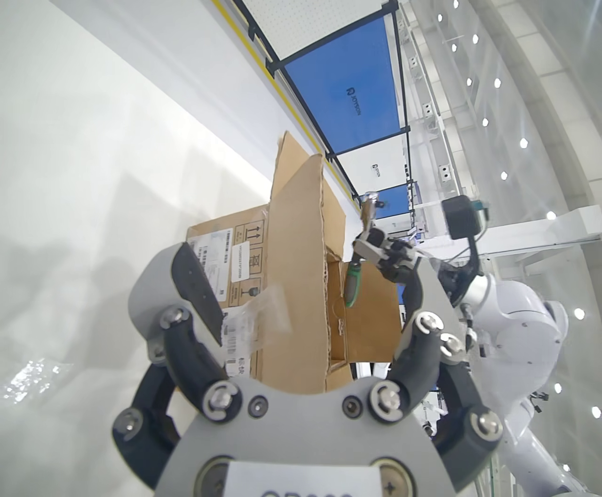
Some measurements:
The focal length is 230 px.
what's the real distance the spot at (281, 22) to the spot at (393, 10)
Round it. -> 0.9 meters
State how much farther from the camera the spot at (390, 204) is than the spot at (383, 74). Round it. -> 2.5 meters
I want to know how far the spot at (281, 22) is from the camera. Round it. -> 1.7 meters
